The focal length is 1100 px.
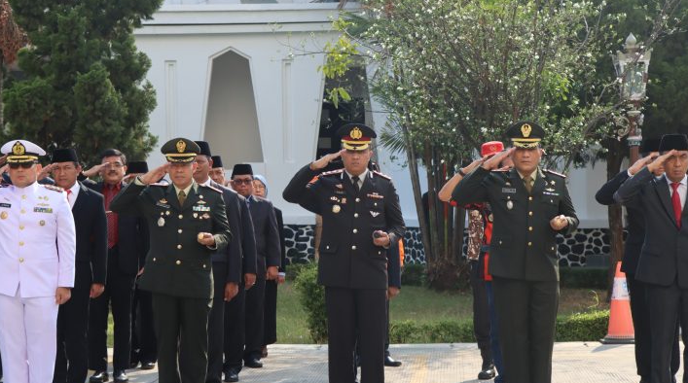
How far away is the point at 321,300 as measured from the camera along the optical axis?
13.0 meters

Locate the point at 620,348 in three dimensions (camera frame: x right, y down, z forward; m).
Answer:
(3.03, 1.72, 12.00)

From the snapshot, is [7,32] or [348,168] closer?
[348,168]

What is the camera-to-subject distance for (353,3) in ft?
81.8

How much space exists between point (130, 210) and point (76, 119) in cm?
883

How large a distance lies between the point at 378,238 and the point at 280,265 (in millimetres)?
4029

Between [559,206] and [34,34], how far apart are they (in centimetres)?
1084

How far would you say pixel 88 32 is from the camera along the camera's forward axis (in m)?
16.7

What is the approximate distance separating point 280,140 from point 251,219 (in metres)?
15.4

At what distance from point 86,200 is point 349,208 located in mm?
2512

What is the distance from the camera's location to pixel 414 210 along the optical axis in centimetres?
2464

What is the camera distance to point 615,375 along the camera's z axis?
32.5ft

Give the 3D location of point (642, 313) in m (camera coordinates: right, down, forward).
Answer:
(2.42, 0.99, 8.85)

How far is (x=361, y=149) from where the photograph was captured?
7906 mm

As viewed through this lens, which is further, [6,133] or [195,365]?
[6,133]

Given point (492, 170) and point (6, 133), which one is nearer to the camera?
point (492, 170)

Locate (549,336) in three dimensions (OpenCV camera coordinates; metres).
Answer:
(1.42, 1.01, 7.57)

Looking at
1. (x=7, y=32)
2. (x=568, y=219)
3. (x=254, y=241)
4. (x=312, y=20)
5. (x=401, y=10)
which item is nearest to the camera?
(x=568, y=219)

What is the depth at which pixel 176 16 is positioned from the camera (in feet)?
82.0

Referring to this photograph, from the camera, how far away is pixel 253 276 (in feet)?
30.8

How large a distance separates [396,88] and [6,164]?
947 centimetres

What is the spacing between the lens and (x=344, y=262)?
25.7 ft

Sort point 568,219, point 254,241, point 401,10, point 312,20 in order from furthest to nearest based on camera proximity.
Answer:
point 312,20 > point 401,10 > point 254,241 > point 568,219
